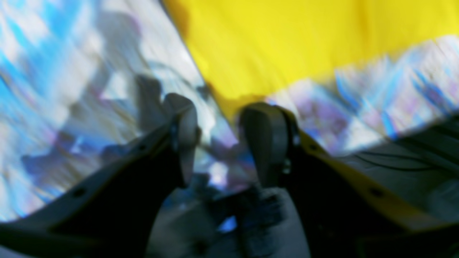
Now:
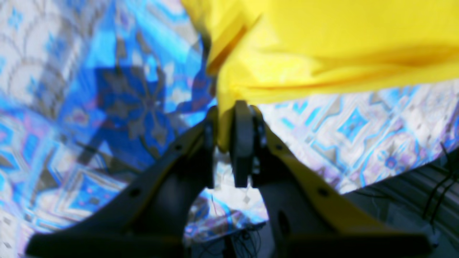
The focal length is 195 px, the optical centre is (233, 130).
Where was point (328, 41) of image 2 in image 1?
out of view
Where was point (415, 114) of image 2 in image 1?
out of view
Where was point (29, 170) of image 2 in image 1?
out of view
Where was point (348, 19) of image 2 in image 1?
out of view
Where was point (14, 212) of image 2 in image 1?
out of view
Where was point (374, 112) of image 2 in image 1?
out of view
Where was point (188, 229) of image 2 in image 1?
hidden
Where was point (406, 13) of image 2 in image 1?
out of view
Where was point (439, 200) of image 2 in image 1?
out of view
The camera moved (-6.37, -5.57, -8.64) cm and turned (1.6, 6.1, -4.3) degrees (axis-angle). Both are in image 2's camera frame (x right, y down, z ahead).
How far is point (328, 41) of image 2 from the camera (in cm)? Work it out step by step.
Match in image 1: out of view, so can't triangulate
Depth ≈ 14.9 cm
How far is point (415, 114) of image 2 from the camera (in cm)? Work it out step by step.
Match in image 1: out of view, so can't triangulate
Depth ≈ 21.9 cm
